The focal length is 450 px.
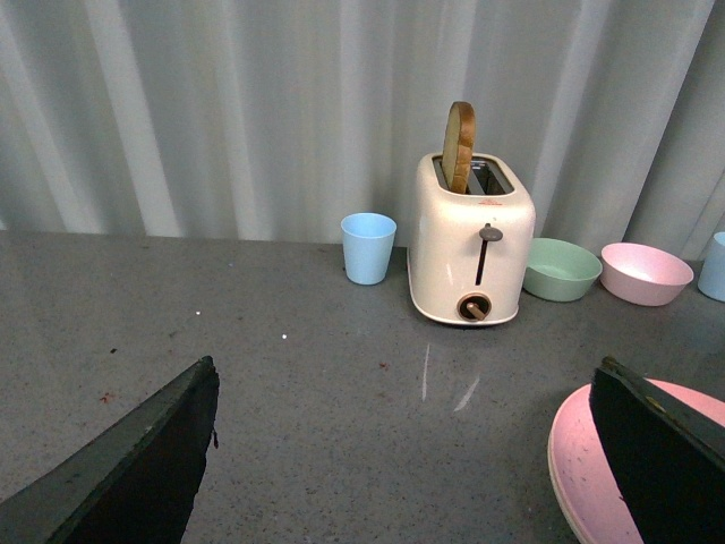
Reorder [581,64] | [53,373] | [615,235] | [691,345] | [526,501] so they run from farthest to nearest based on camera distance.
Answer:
1. [615,235]
2. [581,64]
3. [691,345]
4. [53,373]
5. [526,501]

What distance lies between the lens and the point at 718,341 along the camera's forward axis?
0.559 meters

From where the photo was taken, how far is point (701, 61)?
0.590m

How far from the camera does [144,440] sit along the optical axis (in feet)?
0.234

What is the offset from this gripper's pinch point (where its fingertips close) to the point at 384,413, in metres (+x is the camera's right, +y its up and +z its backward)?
(0.013, -0.112, -0.347)

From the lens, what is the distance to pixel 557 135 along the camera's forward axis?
0.643 metres

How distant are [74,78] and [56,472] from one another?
77.2cm

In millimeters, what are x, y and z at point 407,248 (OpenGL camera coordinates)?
(74, 49, -745)

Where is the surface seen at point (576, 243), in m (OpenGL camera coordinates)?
(0.350, 0.058, -0.737)

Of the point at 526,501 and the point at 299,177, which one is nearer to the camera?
the point at 526,501

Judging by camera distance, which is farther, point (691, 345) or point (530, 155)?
point (530, 155)

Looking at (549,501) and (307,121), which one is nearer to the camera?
(549,501)

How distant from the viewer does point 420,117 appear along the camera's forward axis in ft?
2.162

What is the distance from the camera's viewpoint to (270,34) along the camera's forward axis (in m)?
0.610

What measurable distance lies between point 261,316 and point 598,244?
536mm

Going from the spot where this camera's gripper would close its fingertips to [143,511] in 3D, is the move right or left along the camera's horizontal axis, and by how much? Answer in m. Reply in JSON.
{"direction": "left", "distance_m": 0.044}

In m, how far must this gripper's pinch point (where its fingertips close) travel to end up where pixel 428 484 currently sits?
0.322

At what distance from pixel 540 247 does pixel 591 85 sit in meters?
0.240

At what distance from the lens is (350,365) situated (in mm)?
506

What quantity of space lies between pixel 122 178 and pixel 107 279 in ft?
0.614

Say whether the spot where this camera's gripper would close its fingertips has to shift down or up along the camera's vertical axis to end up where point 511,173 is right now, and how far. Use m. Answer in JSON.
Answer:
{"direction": "up", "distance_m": 0.159}

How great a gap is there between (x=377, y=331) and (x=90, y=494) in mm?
504

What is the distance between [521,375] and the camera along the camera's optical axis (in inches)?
19.63

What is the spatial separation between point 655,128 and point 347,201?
44.3 centimetres

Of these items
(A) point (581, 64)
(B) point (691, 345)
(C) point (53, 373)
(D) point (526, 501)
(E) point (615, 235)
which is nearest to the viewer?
(D) point (526, 501)

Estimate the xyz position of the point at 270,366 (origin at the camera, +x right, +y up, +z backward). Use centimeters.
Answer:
(-10.2, -9.7, -50.2)

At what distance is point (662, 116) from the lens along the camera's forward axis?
0.597m
